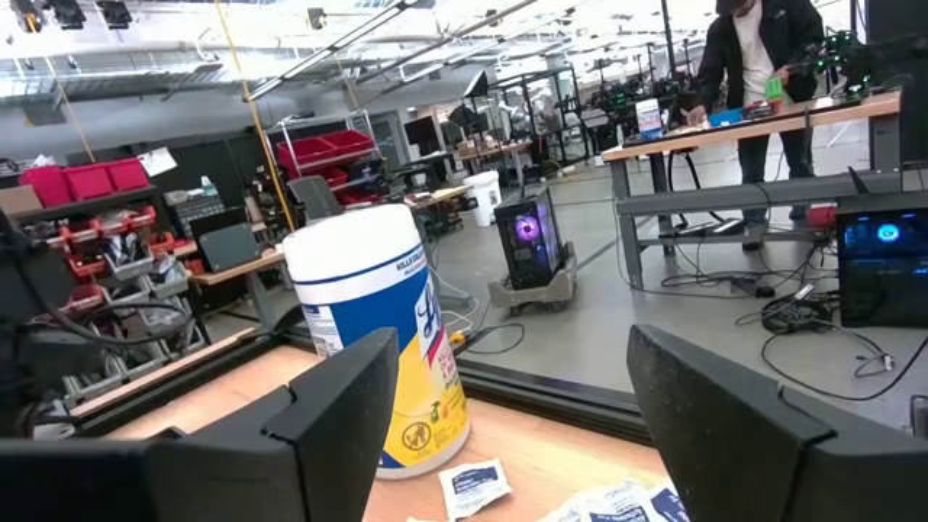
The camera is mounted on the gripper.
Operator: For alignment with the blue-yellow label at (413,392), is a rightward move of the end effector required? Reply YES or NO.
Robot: NO.
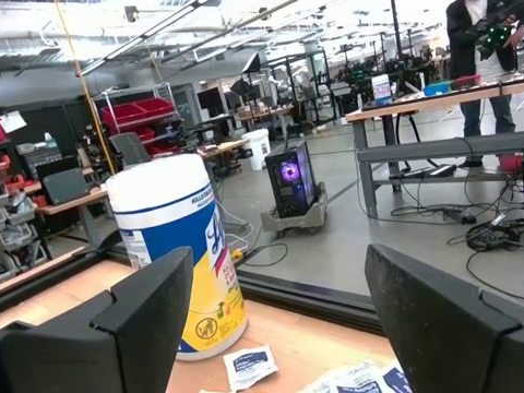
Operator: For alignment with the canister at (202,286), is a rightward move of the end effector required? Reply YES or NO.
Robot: NO.
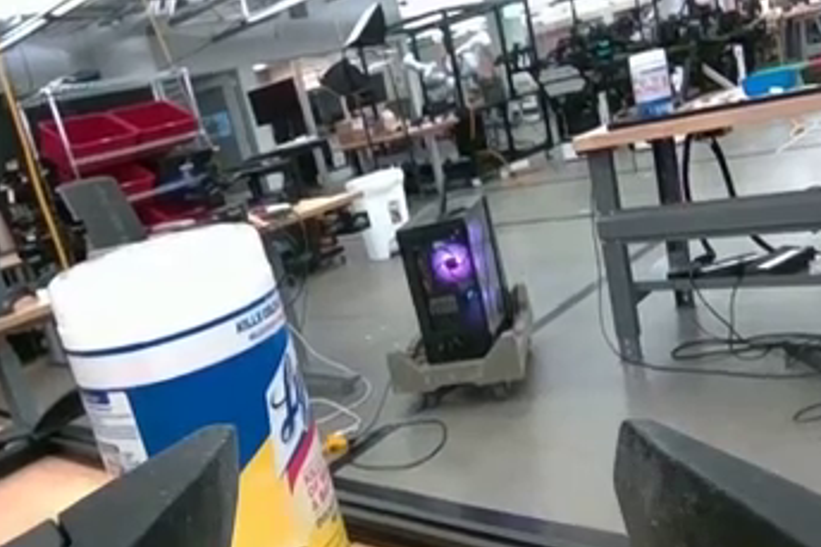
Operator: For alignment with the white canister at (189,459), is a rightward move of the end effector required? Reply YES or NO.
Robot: NO.
